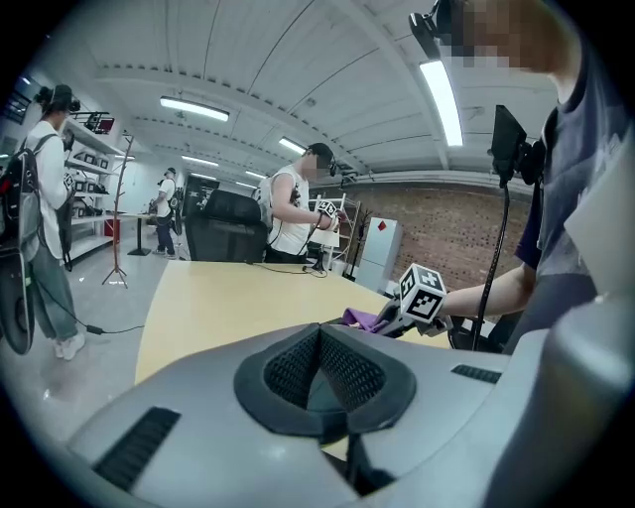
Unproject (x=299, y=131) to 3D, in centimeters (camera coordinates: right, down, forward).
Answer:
(-32.4, -214.6, 221.6)

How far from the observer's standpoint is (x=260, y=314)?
1.419 ft

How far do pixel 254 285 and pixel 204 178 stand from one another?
6069 mm

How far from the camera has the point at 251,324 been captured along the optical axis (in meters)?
0.372

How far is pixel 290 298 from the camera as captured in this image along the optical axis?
0.587m

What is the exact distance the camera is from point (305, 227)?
108.4 cm

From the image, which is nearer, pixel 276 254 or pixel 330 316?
pixel 330 316

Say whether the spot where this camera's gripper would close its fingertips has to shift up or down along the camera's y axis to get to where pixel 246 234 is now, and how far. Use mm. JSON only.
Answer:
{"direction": "up", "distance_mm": 166}

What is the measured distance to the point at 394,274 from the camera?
297.3 cm

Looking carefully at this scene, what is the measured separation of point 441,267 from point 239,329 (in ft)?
10.351

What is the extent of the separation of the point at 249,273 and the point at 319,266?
0.528m

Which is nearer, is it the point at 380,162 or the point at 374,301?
the point at 374,301

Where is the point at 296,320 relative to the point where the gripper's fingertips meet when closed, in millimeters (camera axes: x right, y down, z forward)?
(-75, 162, 335)

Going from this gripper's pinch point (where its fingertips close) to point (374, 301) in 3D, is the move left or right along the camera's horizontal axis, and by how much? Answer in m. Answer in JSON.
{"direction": "right", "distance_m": 0.294}

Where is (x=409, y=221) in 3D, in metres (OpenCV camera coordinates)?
(1.902, -0.644, 2.797)

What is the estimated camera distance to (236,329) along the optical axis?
0.335m

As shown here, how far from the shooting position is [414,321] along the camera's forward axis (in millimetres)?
246

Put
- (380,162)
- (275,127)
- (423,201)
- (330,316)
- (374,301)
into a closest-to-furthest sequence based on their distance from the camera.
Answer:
1. (330,316)
2. (374,301)
3. (275,127)
4. (423,201)
5. (380,162)

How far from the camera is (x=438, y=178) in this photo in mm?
2140

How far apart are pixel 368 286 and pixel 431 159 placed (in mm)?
2791

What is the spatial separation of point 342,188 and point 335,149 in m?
1.053

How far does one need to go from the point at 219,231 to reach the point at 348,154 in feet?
10.931

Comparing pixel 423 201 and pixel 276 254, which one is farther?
pixel 423 201

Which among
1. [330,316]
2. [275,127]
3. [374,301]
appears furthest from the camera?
[275,127]

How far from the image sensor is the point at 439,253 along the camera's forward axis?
2.340 meters

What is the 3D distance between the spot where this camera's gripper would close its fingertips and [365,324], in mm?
319

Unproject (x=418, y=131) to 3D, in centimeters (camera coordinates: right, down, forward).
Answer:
(154.2, -186.3, 166.2)
